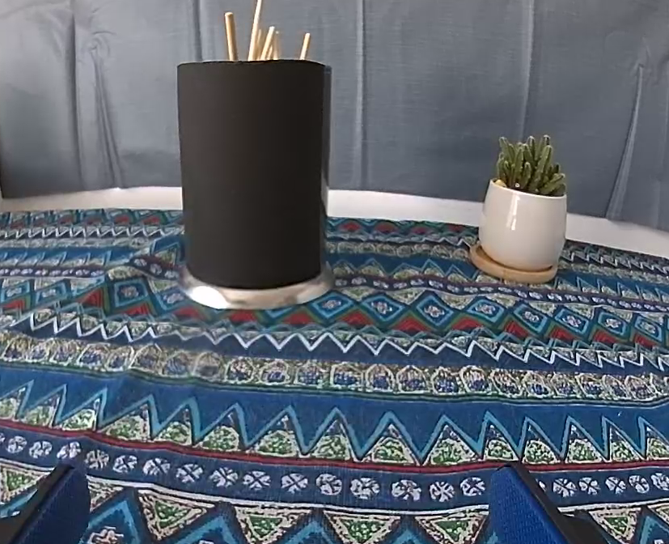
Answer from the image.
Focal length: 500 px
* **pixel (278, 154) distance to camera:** 30.8 cm
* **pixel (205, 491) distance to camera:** 17.8 cm
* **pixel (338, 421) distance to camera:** 22.5 cm
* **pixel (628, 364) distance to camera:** 28.4 cm
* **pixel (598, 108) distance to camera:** 55.7 cm
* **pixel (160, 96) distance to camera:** 61.2 cm
